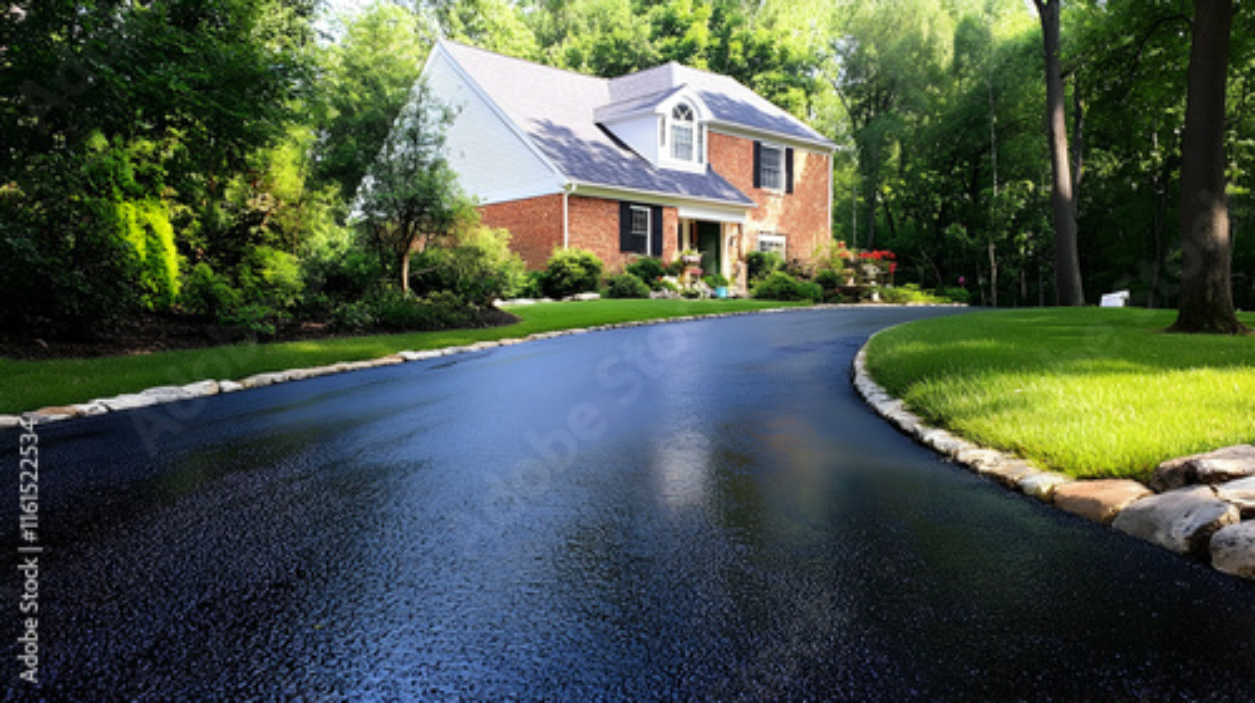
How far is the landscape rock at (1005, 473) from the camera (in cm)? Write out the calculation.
Edges: (981, 472), (1037, 470)
Real size ≈ 31.2 cm
Size in the image = sqrt((1037 - 981)^2 + (472 - 470)^2) = 56 px
Focal length ≈ 750 px
Depth = focal length * real size / size in the image = 750 * 31.2 / 56 = 417.9 cm
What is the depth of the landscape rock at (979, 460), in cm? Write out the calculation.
Edges: (955, 458), (1002, 461)
Real size ≈ 28.2 cm
Size in the image = sqrt((1002 - 955)^2 + (461 - 458)^2) = 47 px
Depth = focal length * real size / size in the image = 750 * 28.2 / 47 = 450.0 cm
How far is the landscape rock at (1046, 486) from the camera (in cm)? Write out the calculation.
Edges: (1018, 483), (1071, 479)
Real size ≈ 27.5 cm
Size in the image = sqrt((1071 - 1018)^2 + (483 - 479)^2) = 53 px
Depth = focal length * real size / size in the image = 750 * 27.5 / 53 = 389.2 cm
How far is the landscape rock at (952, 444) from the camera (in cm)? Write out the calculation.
Edges: (920, 437), (976, 446)
Real size ≈ 37.2 cm
Size in the image = sqrt((976 - 920)^2 + (446 - 437)^2) = 57 px
Depth = focal length * real size / size in the image = 750 * 37.2 / 57 = 489.5 cm
